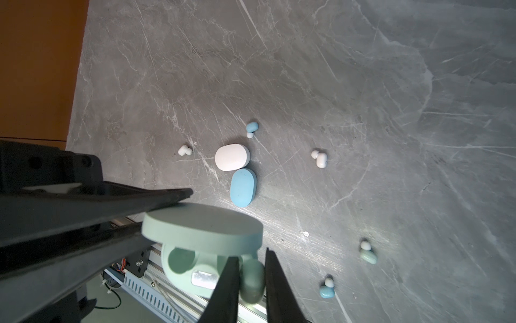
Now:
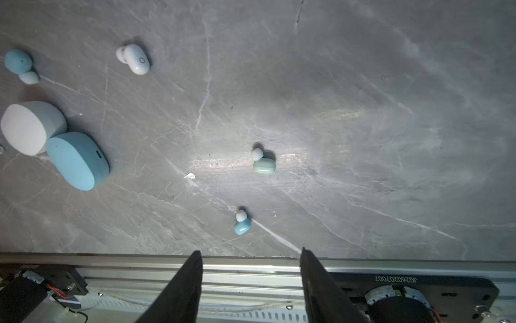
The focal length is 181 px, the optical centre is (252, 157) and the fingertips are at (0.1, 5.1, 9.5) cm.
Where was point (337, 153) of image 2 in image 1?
[424, 275]
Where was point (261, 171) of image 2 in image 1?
[365, 257]
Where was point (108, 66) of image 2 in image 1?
[298, 152]
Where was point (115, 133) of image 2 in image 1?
[273, 183]
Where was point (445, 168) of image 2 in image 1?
out of view
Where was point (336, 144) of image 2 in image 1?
[425, 269]
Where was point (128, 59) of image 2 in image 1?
[318, 158]
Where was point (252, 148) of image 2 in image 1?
[363, 240]
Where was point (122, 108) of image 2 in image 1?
[289, 173]
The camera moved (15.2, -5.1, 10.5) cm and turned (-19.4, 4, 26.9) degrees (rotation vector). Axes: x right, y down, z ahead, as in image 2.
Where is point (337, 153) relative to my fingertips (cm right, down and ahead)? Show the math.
Same point in image 1: (424, 275)
Lens distortion: small
Corrected for the turn = (424, 275) rotated by (19.4, -4, -26.9) degrees = (407, 127)
Shift in x = 407 - 337 = 70 px
Pixels from centre = 407 - 252 = 155 px
Depth = (focal length * move right - pixels from centre * move ahead) / shift = (181 * 15.2 - 155 * 10.5) / 70 = (2751.2 - 1627.5) / 70 = 1123.7 / 70 = 16.1 cm
Right of the camera = (x - centre x) * depth / focal length = (337 - 252) * 16.1 / 181 = 7.6 cm
Down from the camera = (y - centre y) * depth / focal length = (153 - 157) * 16.1 / 181 = -0.4 cm
Offset = (right, down, depth) - fingertips = (7.6, -0.4, 16.1) - (0.1, 5.1, 9.5) = (7.5, -5.5, 6.6) cm
Between the fingers? no
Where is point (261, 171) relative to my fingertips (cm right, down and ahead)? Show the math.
Same point in image 1: (365, 257)
Lens distortion: small
Corrected for the turn = (365, 257) rotated by (19.4, -4, -26.9) degrees = (357, 137)
Shift in x = 357 - 261 = 96 px
Pixels from centre = 357 - 252 = 105 px
Depth = (focal length * move right - pixels from centre * move ahead) / shift = (181 * 15.2 - 105 * 10.5) / 96 = (2751.2 - 1102.5) / 96 = 1648.7 / 96 = 17.2 cm
Right of the camera = (x - centre x) * depth / focal length = (261 - 252) * 17.2 / 181 = 0.9 cm
Down from the camera = (y - centre y) * depth / focal length = (171 - 157) * 17.2 / 181 = 1.3 cm
Offset = (right, down, depth) - fingertips = (0.9, 1.3, 17.2) - (0.1, 5.1, 9.5) = (0.8, -3.8, 7.7) cm
Between the fingers? no
